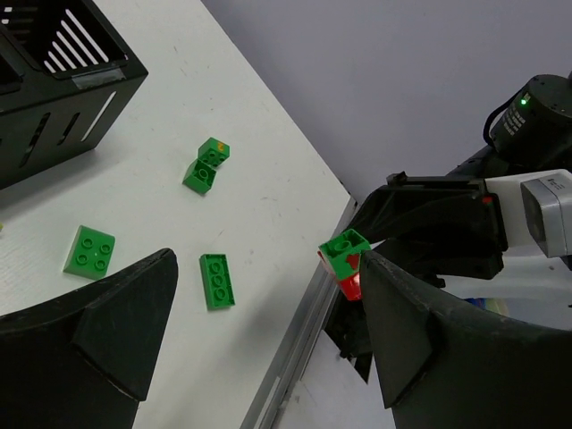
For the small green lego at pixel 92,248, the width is 0.03 m.
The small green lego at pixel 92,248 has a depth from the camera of 0.32 m.
